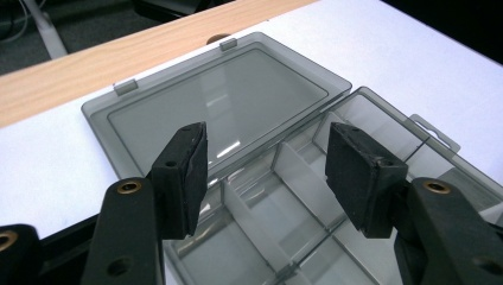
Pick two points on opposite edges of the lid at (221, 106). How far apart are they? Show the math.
Real size ≈ 20.9 cm
Edges: (107, 152), (321, 67)
Apparent size = sqrt((321 - 107)^2 + (152 - 67)^2) = 230 px
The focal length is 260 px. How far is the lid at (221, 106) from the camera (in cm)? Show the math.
Distance from the camera = focal length * real size / apparent size = 260 * 20.9 / 230 = 23.6 cm
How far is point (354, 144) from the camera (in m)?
0.071
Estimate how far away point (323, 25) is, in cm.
33.7
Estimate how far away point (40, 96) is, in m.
0.261
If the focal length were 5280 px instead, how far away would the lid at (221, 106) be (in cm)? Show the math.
Distance from the camera = focal length * real size / apparent size = 5280 * 20.9 / 230 = 479.8 cm
